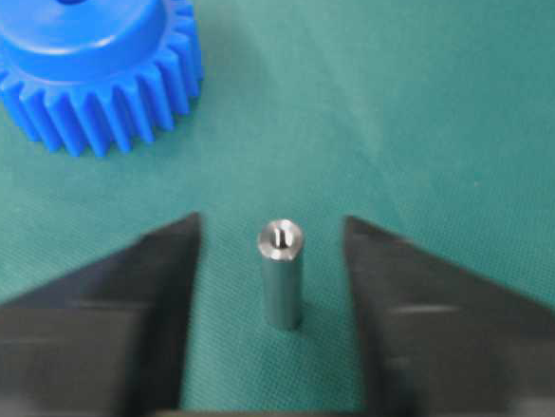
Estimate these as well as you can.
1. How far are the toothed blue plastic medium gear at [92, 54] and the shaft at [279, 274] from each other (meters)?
0.100 meters
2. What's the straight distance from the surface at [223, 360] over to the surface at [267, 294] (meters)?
0.028 meters
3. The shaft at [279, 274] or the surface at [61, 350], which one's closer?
the surface at [61, 350]
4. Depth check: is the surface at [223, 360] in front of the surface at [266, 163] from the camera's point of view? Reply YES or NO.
YES
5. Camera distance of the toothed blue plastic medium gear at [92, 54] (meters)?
0.201 meters
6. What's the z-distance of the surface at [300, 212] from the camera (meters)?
0.213 meters
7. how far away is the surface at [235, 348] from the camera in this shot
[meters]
0.188 meters
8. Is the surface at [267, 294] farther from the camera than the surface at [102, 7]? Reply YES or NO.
NO
